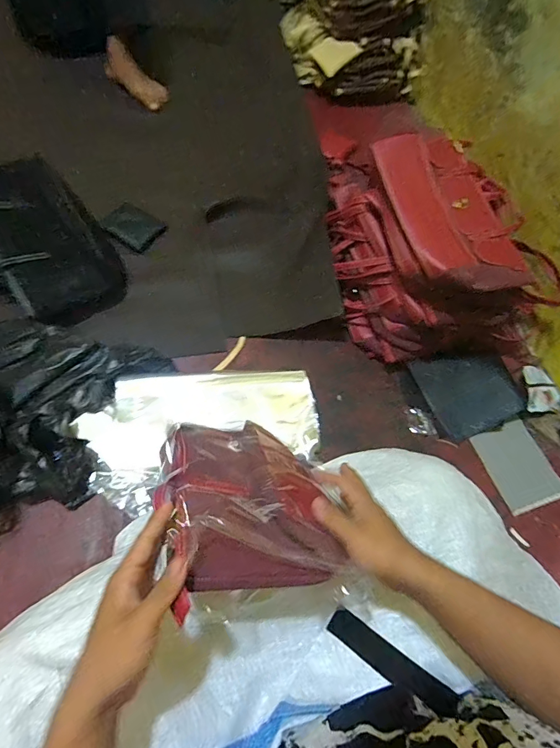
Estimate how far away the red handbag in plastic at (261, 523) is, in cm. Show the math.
Endpoints: (201, 425), (251, 590)
Actual size ~ 21.1 cm
Size in pixels = sqrt((251 - 201)**2 + (590 - 425)**2) = 172 px
Focal length ~ 410 px
Depth = focal length * actual size / size in pixels = 410 * 21.1 / 172 = 50.3 cm
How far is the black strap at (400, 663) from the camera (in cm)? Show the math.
Endpoints: (331, 617), (456, 713)
Actual size ~ 17.5 cm
Size in pixels = sqrt((456 - 331)**2 + (713 - 617)**2) = 158 px
Depth = focal length * actual size / size in pixels = 410 * 17.5 / 158 = 45.4 cm
